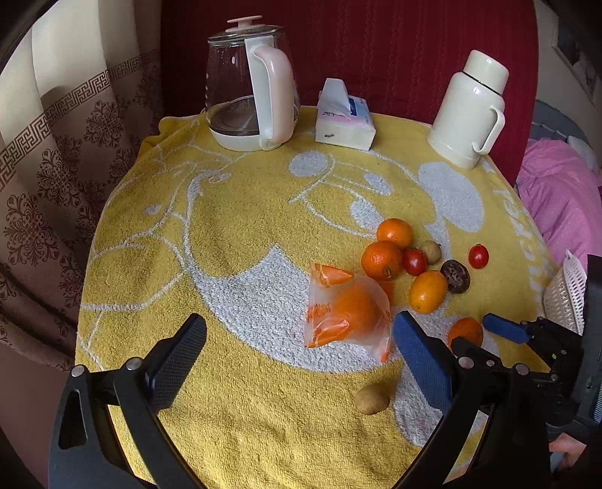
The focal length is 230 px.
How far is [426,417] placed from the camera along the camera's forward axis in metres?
0.147

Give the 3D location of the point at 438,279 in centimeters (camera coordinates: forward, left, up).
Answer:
(19.0, -13.3, -2.9)

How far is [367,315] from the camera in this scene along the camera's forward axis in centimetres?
15.7

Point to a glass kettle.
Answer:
(250,90)

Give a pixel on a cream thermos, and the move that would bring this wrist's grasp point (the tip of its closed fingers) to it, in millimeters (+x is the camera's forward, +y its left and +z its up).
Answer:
(470,109), offset (140, -308, 283)

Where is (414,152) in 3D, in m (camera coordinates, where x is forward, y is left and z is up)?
(0.363, -0.214, 0.177)

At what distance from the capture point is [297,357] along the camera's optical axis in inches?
7.15

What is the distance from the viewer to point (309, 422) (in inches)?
5.92

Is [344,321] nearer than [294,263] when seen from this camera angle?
Yes

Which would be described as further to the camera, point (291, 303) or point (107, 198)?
point (107, 198)

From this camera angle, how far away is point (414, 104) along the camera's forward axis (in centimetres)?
69.9

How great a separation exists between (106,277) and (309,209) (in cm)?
25.4

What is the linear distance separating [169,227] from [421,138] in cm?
48.8

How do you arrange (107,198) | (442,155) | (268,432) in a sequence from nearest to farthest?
(268,432), (442,155), (107,198)

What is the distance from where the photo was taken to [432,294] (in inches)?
7.33

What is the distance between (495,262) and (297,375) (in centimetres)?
30.7

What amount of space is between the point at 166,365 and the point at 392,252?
0.642 feet

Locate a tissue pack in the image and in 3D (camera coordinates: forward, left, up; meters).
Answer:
(344, 119), at (0.311, -0.071, 0.198)

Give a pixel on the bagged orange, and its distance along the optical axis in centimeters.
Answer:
(348, 314), 15.3 centimeters

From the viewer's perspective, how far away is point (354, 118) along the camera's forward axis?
0.315m

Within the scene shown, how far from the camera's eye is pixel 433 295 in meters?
0.186
